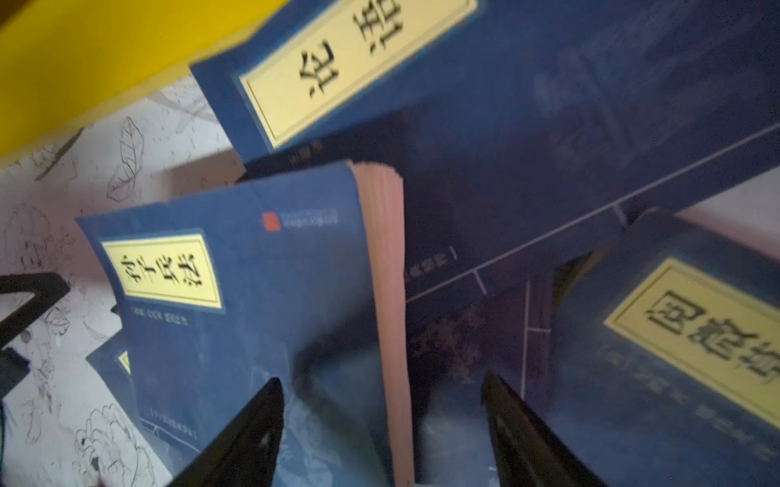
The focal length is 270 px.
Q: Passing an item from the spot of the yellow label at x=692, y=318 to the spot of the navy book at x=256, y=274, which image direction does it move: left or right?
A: left
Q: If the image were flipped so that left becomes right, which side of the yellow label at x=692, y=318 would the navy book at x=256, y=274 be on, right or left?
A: right
